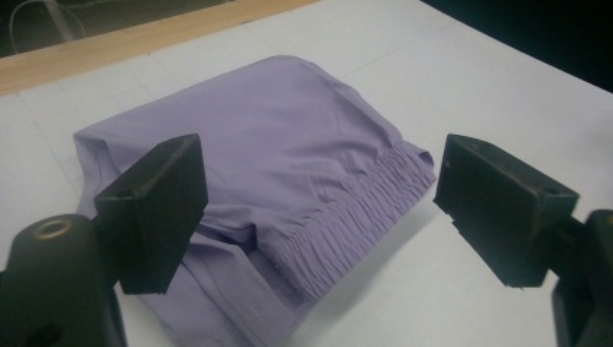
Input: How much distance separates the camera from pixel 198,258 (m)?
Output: 0.174 m.
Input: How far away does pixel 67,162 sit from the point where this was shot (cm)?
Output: 23.6 cm.
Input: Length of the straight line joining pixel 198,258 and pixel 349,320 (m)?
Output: 0.096 m.
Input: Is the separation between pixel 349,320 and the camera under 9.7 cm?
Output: No.
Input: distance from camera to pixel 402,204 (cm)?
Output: 21.3 cm.
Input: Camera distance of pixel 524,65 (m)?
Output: 0.408 m.
